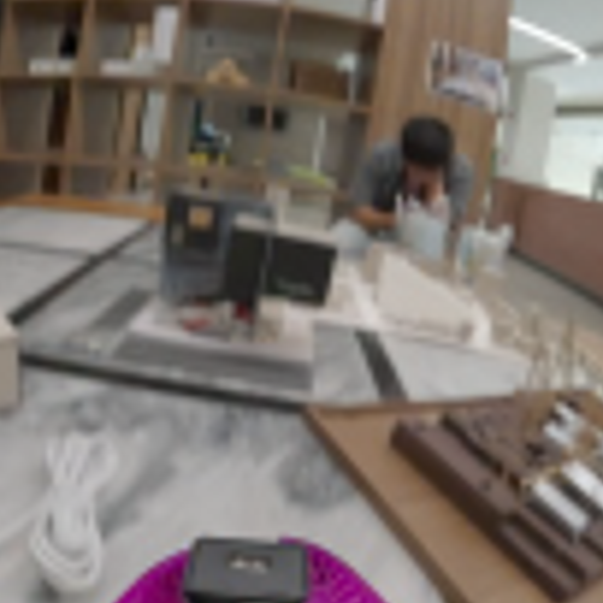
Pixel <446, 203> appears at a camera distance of 5.8 ft.
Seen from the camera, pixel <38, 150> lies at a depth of 10.2 ft.
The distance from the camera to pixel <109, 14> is 9.0 ft.
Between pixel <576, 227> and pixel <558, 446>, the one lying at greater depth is pixel <576, 227>.
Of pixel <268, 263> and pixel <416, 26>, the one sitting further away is pixel <416, 26>.
